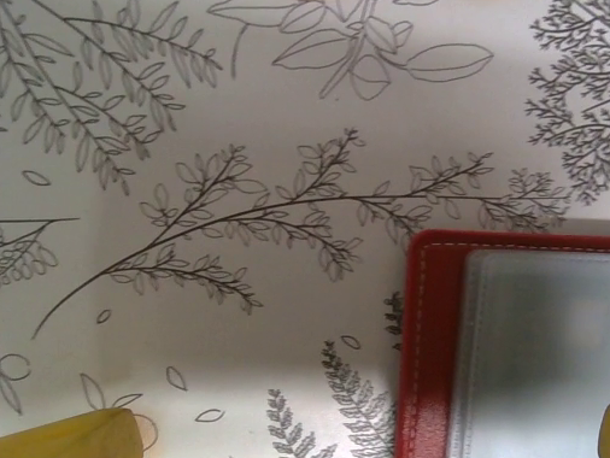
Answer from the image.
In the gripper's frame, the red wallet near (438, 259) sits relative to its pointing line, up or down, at 2.1 cm up.
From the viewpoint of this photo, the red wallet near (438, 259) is 11.4 cm away.
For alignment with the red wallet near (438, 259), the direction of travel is right.
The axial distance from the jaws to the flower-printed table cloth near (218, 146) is 3.7 cm.
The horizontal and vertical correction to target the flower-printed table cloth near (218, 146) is 3.5 cm to the left and 4.8 cm up.
